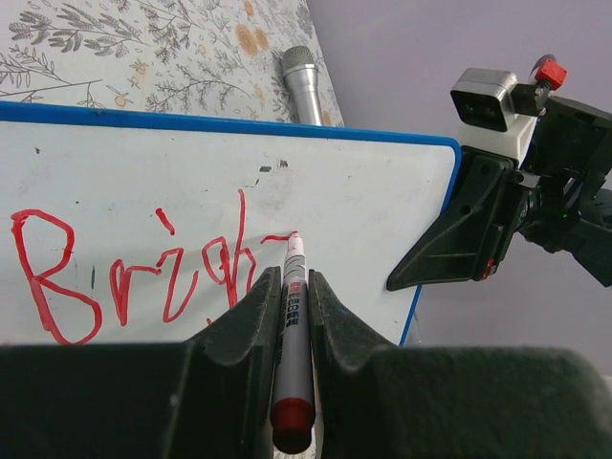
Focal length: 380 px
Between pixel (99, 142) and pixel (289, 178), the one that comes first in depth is pixel (99, 142).
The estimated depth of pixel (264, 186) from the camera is 18 centimetres.
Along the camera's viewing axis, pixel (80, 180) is 14 centimetres out.
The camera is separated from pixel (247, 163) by 17 centimetres.
